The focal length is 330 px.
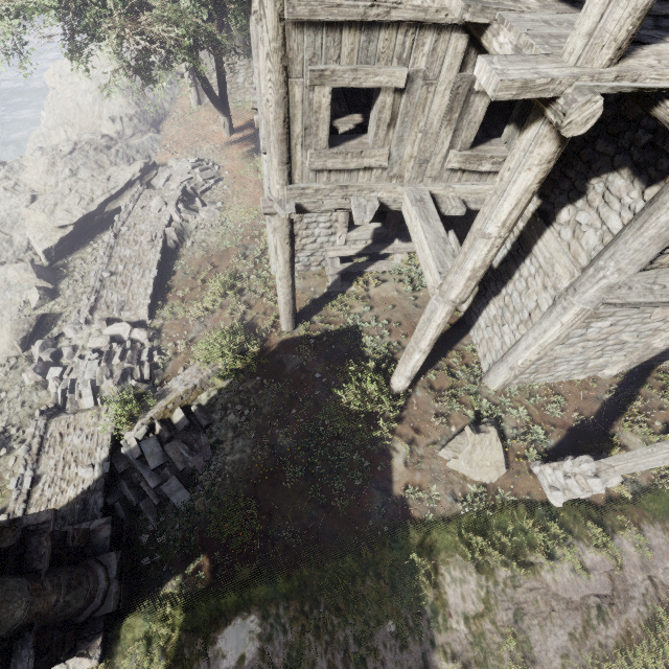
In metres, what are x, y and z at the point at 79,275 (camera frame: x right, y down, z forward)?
(-9.21, -2.14, 12.10)

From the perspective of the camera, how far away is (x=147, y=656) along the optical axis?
573 cm

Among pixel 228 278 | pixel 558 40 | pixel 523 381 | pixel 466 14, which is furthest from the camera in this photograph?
pixel 228 278

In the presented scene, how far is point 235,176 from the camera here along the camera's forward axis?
1534cm

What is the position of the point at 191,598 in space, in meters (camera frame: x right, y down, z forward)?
(-2.74, 5.07, 6.43)

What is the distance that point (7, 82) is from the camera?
27953mm

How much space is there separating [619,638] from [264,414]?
24.6 ft

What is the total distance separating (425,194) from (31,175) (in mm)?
17157

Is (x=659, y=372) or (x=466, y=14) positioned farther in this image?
(x=659, y=372)

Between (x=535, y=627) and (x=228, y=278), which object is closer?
(x=535, y=627)

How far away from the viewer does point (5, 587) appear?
4281mm

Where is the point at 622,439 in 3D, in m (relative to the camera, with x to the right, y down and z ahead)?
(6.15, 2.24, 7.14)

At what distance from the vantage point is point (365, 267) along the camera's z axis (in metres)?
10.2

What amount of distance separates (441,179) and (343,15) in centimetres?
300

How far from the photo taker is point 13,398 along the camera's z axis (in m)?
9.35

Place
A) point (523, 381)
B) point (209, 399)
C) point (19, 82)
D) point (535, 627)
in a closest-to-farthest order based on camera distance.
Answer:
point (535, 627), point (523, 381), point (209, 399), point (19, 82)

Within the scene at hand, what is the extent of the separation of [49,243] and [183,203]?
195 inches

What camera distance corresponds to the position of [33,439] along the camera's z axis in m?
8.03

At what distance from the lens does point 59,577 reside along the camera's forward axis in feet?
16.9

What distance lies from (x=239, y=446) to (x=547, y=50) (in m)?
8.24

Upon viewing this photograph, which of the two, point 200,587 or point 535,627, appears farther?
point 200,587

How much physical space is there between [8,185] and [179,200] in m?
7.28

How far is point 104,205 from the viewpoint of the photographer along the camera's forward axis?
13.7m
